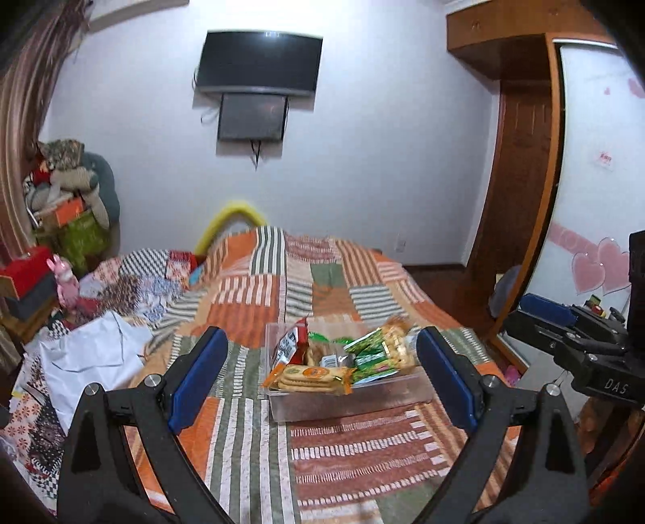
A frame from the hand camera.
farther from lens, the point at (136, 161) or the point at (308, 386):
point at (136, 161)
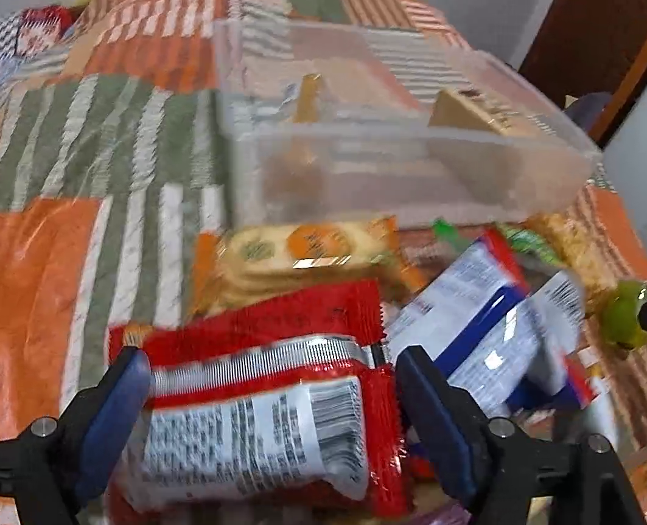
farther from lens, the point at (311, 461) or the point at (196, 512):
point at (196, 512)
